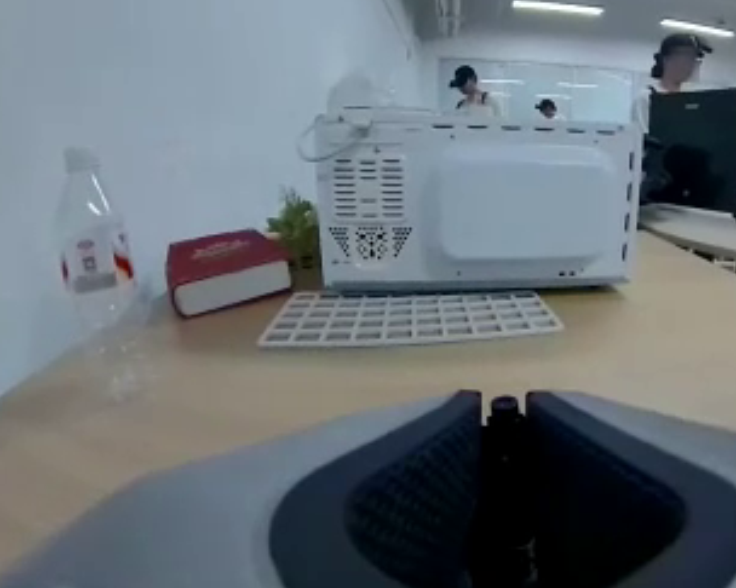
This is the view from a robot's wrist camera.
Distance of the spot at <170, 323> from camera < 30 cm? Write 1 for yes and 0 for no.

0

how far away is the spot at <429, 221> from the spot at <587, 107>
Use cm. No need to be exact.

about 577 cm

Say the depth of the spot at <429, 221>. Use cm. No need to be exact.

about 48 cm

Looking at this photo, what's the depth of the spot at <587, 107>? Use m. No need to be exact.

about 4.40 m

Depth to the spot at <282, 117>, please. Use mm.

about 1234 mm

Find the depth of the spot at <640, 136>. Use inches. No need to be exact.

about 15 in

